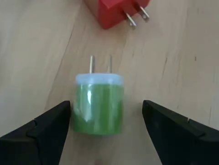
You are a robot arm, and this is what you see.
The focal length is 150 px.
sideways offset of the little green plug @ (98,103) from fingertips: Left by 0.3 in.
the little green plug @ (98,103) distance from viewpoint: 3.5 in.
